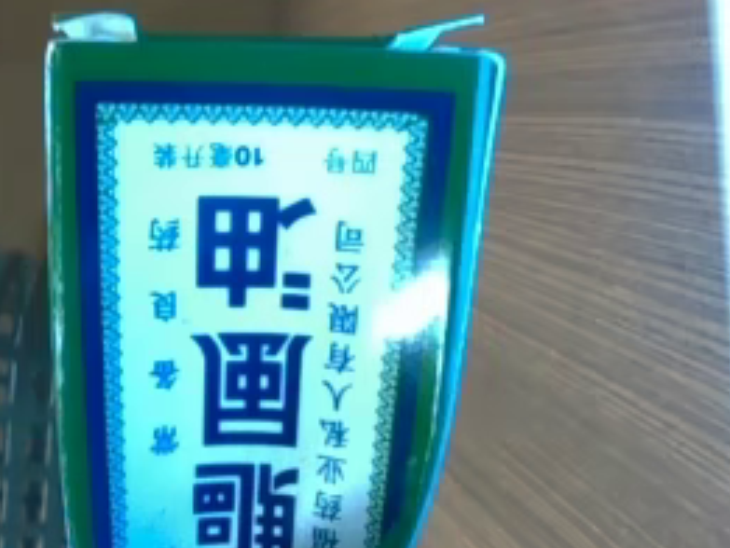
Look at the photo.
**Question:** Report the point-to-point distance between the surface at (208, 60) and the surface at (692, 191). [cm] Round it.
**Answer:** 20

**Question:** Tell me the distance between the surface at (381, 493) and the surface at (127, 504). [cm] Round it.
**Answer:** 2

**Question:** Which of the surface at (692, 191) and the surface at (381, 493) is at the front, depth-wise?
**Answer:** surface at (381, 493)

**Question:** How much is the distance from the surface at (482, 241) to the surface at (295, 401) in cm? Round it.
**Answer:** 29

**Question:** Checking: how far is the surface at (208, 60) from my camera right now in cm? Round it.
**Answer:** 6

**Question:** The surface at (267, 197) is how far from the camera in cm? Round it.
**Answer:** 7

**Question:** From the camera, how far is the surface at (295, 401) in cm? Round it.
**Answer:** 7

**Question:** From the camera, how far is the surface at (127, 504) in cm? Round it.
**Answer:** 7

